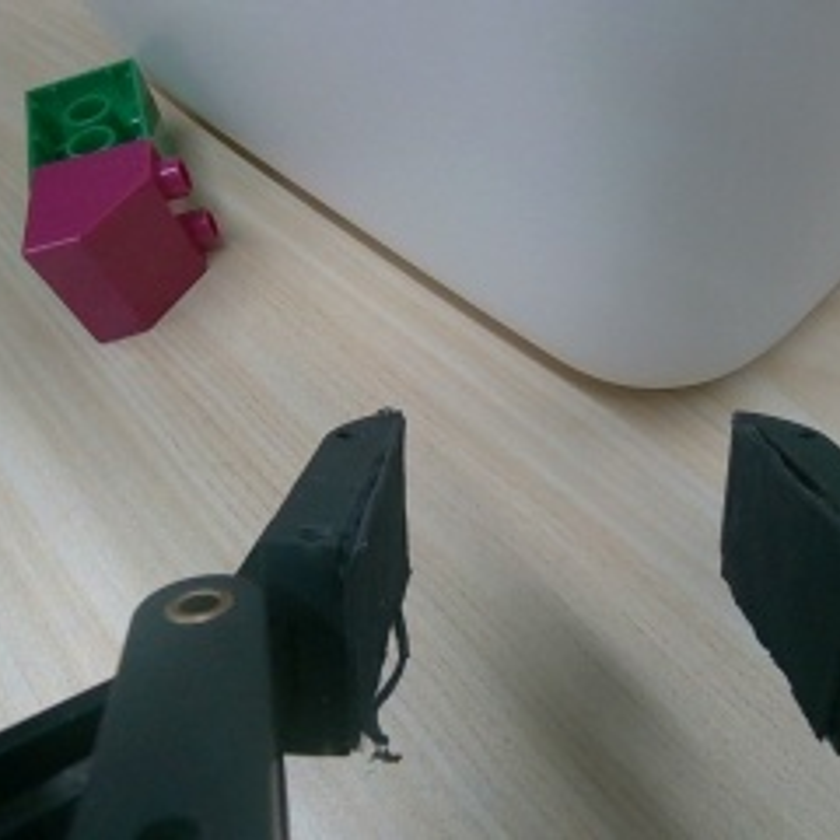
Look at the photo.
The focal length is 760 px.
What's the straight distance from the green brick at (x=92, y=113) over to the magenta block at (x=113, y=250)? 6.6 centimetres
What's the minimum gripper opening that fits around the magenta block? 4.1 centimetres
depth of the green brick 21.3 centimetres
